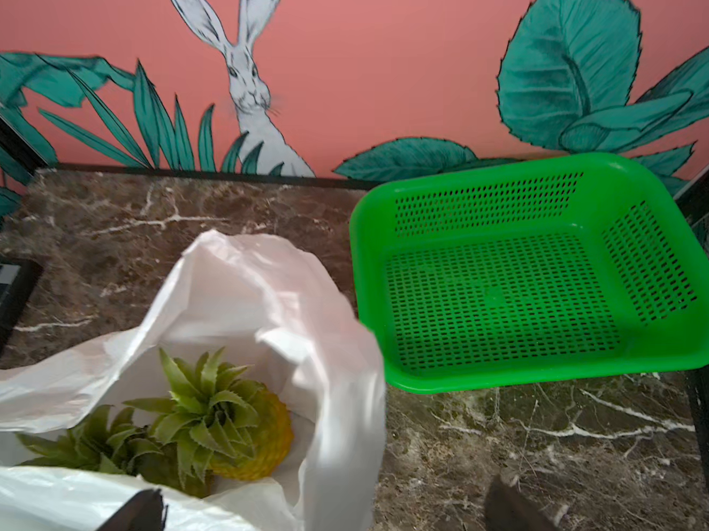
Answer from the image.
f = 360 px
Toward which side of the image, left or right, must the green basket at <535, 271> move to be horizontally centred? Left.
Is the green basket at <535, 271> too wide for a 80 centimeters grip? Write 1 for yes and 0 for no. 0
